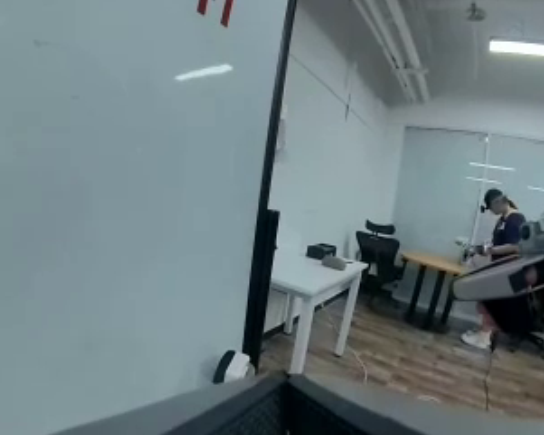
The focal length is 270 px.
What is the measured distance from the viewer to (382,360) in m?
1.976

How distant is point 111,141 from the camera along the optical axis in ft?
0.720

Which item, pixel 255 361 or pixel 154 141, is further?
pixel 255 361

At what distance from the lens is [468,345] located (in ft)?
7.446

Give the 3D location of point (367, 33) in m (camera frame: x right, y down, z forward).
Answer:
(1.104, -2.182, 2.810)

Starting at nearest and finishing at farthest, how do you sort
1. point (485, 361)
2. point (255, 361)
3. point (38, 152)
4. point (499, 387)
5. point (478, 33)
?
point (38, 152)
point (255, 361)
point (499, 387)
point (485, 361)
point (478, 33)

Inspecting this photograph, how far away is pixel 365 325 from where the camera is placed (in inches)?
101.04

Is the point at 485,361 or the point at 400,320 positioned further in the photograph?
the point at 400,320

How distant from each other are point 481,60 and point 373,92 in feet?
5.487

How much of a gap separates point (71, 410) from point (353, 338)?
2.469 meters

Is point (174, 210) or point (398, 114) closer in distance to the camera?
point (174, 210)

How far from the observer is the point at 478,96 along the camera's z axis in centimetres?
295.8

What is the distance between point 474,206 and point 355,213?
161.6 centimetres

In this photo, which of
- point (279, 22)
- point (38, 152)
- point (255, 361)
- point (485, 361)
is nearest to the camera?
point (38, 152)

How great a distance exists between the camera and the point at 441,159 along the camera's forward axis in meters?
3.253

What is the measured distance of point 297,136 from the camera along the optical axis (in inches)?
79.91

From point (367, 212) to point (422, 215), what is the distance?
77.1 centimetres

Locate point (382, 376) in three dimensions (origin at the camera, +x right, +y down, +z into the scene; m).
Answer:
(0.832, 1.188, 1.763)

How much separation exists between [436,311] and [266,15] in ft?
12.029

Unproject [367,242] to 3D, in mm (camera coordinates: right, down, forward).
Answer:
(1129, 290, 3098)

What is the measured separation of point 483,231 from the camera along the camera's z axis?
2937mm

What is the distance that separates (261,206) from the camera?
0.405 m

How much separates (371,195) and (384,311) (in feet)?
4.853
